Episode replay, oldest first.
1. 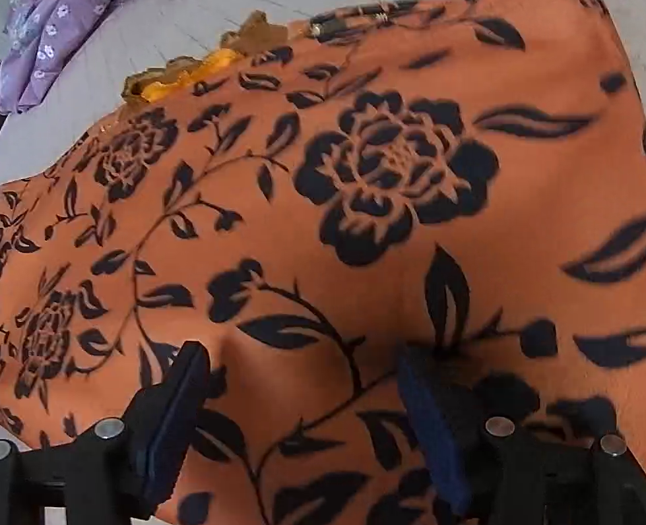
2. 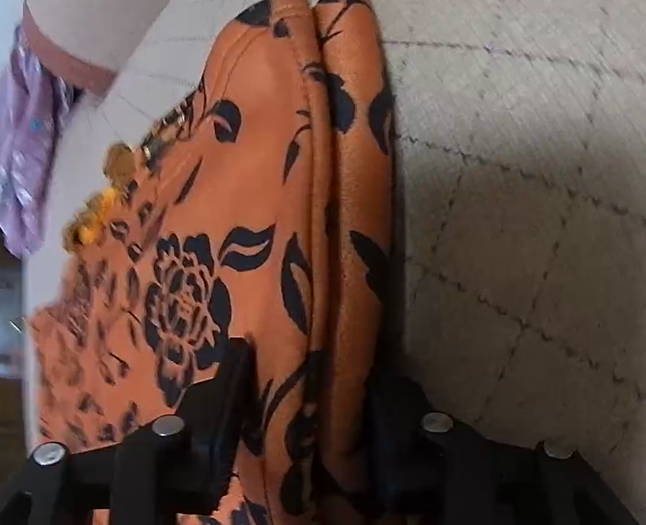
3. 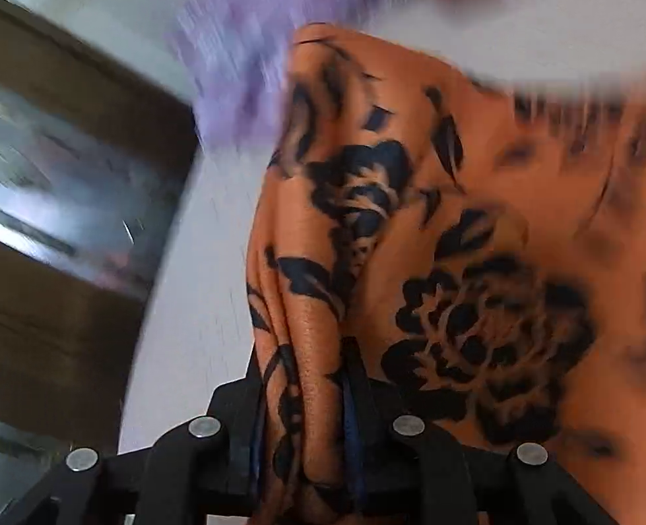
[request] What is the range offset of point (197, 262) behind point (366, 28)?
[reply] 7.6 cm
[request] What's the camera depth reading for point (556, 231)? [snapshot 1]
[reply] 10.2 cm
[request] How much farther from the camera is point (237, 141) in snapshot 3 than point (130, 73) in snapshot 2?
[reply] 16.9 cm
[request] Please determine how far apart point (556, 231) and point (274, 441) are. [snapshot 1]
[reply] 10.4 cm
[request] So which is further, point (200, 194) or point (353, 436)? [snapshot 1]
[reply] point (200, 194)
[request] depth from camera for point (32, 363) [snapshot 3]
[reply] 78.8 cm
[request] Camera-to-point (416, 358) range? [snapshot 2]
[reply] 11.0 cm
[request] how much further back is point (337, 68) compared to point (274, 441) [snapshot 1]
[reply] 6.3 cm
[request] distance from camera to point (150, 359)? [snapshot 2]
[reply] 17.9 cm
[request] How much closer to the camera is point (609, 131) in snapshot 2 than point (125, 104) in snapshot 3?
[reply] 86.7 cm
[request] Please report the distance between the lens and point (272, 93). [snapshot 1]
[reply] 18.9 cm
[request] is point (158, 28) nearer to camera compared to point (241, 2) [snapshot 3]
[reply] no
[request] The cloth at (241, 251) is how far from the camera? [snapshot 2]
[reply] 13.2 cm
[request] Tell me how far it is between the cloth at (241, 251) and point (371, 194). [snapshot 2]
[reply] 4.9 cm
